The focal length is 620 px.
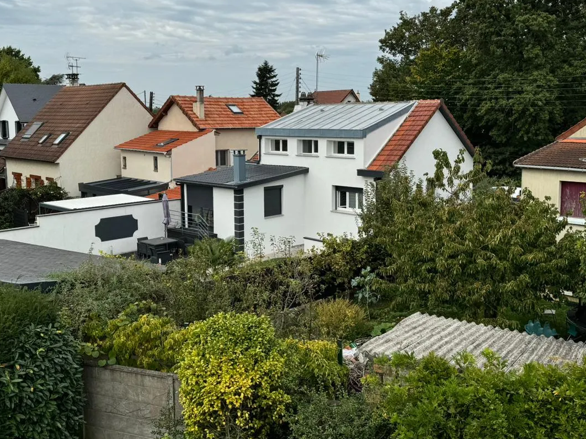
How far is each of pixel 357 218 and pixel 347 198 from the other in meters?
1.20

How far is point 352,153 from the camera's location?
2392cm

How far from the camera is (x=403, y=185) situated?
55.2 feet

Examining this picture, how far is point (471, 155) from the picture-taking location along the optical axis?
2733cm

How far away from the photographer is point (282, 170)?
25298 millimetres

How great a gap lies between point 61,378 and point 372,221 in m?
9.85

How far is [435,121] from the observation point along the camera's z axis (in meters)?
24.8

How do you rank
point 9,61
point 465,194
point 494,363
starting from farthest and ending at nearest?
point 9,61, point 465,194, point 494,363

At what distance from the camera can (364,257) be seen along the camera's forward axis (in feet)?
55.7

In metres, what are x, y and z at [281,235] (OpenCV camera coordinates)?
(-0.47, 0.62, 25.03)

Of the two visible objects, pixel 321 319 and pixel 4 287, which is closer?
pixel 4 287

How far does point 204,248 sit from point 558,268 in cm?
826

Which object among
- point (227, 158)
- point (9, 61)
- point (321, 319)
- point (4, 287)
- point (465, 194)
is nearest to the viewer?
point (4, 287)

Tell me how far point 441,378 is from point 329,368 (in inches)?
84.2

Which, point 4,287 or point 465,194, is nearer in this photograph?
point 4,287

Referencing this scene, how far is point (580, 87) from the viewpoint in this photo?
38.7 metres

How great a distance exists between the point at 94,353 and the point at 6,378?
1478 millimetres

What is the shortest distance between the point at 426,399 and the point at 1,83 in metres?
63.7

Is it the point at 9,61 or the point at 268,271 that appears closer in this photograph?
the point at 268,271

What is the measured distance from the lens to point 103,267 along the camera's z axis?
11.3 m

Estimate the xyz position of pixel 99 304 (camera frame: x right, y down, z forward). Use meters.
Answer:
(-3.08, 1.35, 10.02)

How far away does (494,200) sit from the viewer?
12.9m

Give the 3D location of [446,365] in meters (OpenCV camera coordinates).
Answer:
(1.60, 1.52, 6.51)
